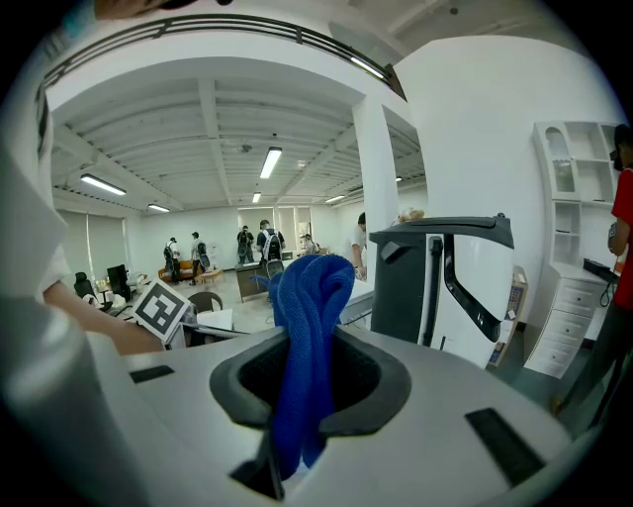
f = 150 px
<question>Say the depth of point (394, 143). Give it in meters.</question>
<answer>2.145 m.</answer>
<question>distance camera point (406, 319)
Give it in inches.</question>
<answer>24.4 in.</answer>
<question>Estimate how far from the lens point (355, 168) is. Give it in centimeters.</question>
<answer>340.6 cm.</answer>
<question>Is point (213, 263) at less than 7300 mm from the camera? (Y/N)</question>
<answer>Y.</answer>
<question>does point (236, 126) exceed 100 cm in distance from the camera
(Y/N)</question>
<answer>Y.</answer>
